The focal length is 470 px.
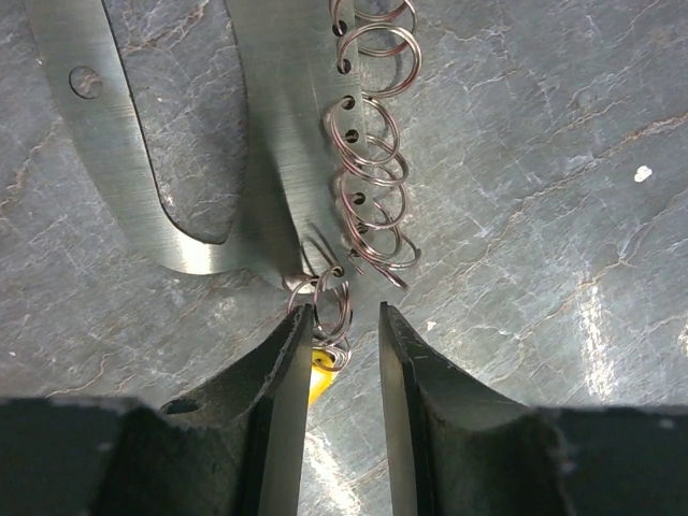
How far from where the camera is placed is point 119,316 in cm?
15.4

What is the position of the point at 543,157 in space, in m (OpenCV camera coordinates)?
(0.070, -0.035, 0.162)

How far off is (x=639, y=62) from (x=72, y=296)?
0.202 meters

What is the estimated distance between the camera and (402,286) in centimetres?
17.0

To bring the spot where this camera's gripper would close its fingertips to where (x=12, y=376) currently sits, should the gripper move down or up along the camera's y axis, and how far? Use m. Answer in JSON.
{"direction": "down", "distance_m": 0.021}

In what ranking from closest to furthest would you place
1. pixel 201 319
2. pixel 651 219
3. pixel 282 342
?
pixel 282 342 < pixel 201 319 < pixel 651 219

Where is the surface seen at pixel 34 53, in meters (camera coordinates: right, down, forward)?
(-0.080, -0.053, 0.120)

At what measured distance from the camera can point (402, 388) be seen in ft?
0.281

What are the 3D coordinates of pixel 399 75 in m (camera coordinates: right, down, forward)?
(0.017, -0.055, 0.141)

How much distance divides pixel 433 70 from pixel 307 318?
0.278ft

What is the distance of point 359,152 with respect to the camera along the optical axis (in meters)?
0.146

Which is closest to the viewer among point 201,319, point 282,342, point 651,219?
point 282,342

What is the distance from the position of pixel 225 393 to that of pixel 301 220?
81 millimetres

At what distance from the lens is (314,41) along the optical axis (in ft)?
0.431

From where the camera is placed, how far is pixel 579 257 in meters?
0.183

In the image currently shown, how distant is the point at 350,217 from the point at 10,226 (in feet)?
0.334

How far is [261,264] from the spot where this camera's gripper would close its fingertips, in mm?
33

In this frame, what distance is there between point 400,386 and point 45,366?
0.130 meters

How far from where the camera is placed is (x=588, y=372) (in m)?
0.210

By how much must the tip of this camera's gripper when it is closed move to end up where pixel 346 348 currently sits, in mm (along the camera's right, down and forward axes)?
(1, 16, 28)

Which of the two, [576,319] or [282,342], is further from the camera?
[576,319]

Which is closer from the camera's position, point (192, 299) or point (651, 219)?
point (192, 299)

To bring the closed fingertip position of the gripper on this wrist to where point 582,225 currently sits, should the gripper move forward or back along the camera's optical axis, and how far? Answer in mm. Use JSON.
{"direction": "forward", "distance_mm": 27}

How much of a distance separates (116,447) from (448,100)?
140mm

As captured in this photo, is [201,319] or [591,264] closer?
[201,319]

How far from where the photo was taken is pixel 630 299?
19.7 centimetres

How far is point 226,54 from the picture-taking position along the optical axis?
129mm
